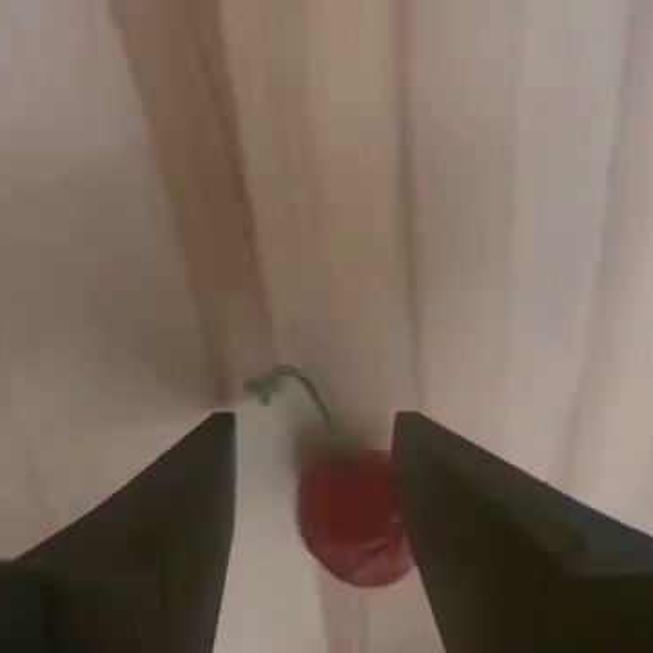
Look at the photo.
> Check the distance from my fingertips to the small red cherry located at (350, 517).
1.8 cm.
